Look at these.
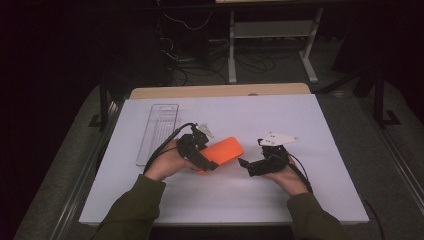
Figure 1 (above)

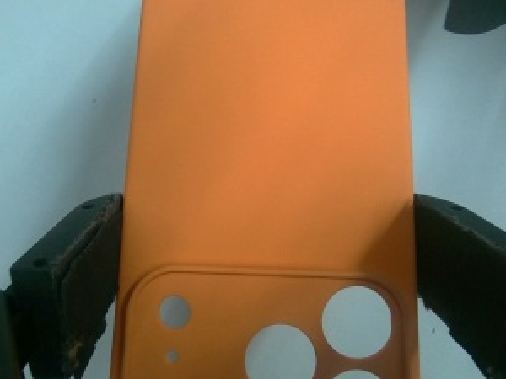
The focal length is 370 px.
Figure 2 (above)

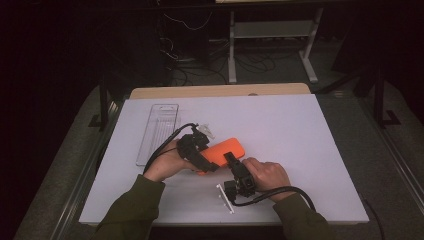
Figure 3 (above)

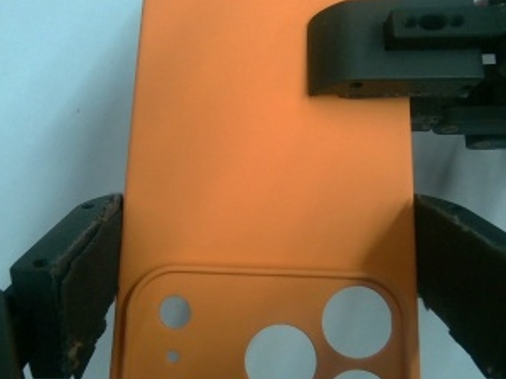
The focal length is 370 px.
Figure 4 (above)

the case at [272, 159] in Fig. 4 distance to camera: 91 mm.
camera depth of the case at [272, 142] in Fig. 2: 86 mm.
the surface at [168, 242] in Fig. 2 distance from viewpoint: 80 mm.
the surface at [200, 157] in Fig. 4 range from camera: 91 mm.
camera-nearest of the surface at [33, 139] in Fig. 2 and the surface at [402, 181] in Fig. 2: The surface at [402, 181] in Fig. 2.
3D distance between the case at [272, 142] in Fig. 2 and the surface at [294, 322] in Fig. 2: 40 mm.
